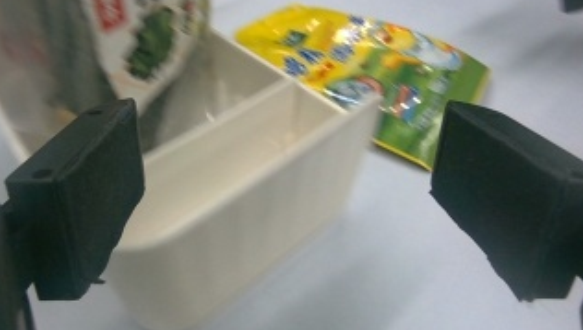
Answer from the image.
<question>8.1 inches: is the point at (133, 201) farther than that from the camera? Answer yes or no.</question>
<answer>No</answer>
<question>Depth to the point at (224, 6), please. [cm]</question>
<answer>The point at (224, 6) sits about 41.4 centimetres away.</answer>
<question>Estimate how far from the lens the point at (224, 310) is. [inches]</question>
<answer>7.6 inches or so.</answer>
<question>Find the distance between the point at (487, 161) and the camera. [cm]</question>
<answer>Looks like 8.8 centimetres.</answer>
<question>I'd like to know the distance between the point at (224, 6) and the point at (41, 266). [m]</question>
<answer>Around 0.393 metres, point to point.</answer>
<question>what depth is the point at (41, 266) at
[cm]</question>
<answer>The depth is 7.0 centimetres.</answer>
